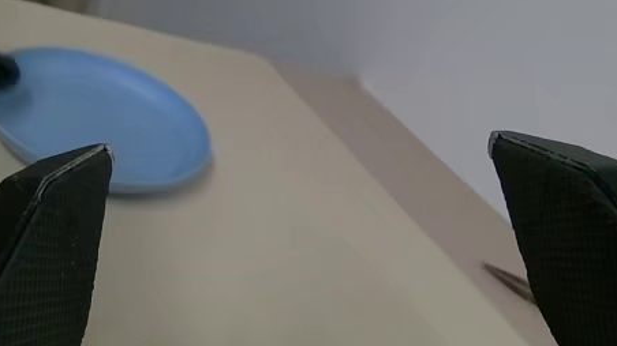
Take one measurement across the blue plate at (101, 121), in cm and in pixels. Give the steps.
Real size: about 17.2 cm
Endpoints: (9, 89), (210, 159)
Size in pixels = sqrt((210 - 9)^2 + (159 - 89)^2) = 213 px
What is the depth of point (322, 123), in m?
0.686
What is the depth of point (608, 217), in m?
0.069
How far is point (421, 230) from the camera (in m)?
0.545
